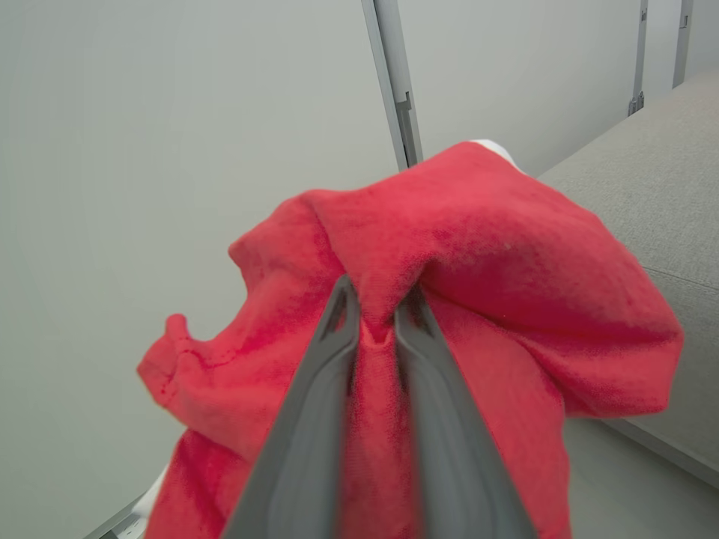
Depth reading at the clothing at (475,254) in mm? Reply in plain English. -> Maybe 97 millimeters.
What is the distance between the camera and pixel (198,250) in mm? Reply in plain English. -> Roughly 572 millimeters.
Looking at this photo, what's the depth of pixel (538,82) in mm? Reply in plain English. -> Pixel (538,82) sits about 916 millimeters away.
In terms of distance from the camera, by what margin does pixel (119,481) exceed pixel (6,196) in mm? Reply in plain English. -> 184 millimeters behind.
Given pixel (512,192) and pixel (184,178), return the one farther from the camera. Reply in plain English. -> Farther: pixel (184,178)
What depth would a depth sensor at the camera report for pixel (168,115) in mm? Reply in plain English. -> I'd say 494 millimeters.
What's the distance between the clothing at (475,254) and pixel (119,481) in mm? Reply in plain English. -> They're about 753 millimeters apart.
